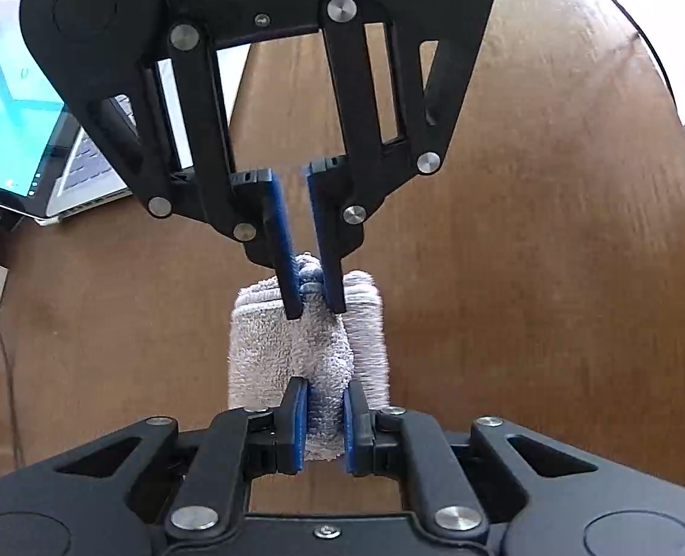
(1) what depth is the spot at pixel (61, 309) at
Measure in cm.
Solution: about 35.2 centimetres
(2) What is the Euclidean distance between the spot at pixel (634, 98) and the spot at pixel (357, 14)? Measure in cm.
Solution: about 21.0 centimetres
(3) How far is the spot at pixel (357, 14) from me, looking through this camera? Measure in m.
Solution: about 0.087 metres
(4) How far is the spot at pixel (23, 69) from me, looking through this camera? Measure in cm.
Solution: about 39.6 centimetres
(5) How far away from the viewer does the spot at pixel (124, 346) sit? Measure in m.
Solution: about 0.296 metres
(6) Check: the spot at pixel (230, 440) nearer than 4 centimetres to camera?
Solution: no
